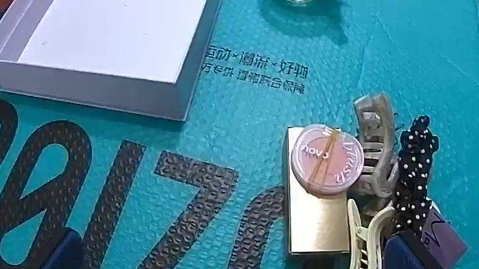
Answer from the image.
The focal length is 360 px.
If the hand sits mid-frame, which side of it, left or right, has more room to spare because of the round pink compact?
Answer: Left
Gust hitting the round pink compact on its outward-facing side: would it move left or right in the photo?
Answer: Left
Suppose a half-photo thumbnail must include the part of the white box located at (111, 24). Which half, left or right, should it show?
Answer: Left
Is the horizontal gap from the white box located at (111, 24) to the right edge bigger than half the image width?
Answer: Yes
